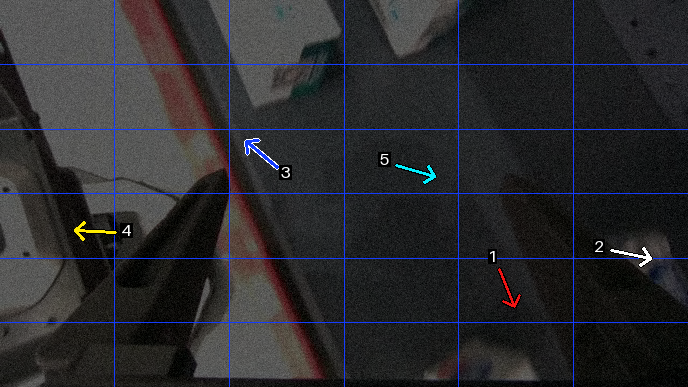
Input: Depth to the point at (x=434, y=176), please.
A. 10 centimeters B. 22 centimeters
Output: B
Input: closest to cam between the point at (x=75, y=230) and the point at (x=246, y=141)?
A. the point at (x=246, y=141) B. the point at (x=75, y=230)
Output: A
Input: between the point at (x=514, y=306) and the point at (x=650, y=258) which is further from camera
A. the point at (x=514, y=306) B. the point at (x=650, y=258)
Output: A
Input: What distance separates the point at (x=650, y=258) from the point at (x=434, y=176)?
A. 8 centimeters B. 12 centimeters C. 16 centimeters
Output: B
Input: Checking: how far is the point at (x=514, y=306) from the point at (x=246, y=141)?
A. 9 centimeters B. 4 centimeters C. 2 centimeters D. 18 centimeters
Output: D
